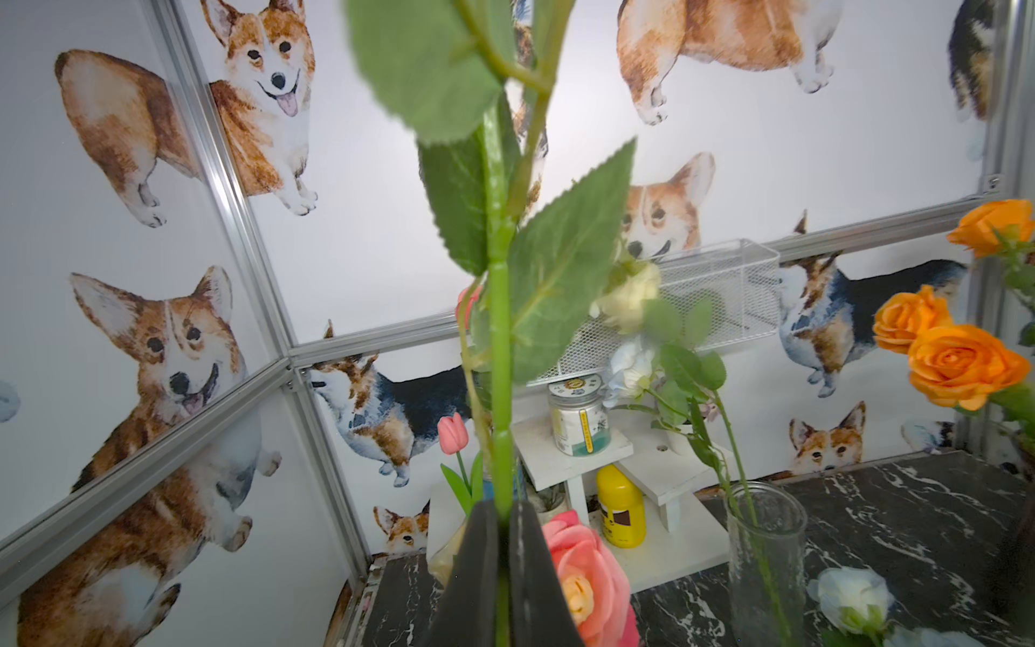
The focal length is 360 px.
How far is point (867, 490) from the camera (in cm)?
62.8
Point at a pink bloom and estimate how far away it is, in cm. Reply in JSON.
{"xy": [450, 425], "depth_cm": 45.0}
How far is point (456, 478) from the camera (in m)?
0.44
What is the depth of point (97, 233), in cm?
37.8
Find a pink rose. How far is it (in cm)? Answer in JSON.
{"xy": [594, 583], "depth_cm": 18.9}
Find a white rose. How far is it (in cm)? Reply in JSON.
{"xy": [630, 371], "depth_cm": 43.0}
